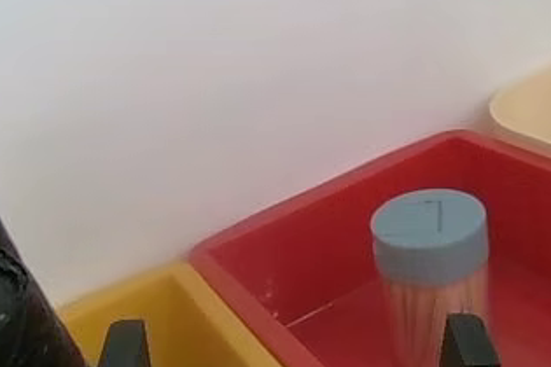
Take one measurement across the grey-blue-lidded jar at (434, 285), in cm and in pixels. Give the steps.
True size ~ 4.5 cm
Edges: (386, 290), (485, 280)
Apparent size = sqrt((485 - 386)**2 + (290 - 280)**2) = 100 px
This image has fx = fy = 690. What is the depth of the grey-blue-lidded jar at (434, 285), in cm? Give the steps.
Distance = focal length * true size / apparent size = 690 * 4.5 / 100 = 31.1 cm
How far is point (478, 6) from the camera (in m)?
0.40
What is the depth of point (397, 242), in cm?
30.4
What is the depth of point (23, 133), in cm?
30.5
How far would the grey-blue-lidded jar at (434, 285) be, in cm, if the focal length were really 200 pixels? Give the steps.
Distance = focal length * true size / apparent size = 200 * 4.5 / 100 = 9.0 cm
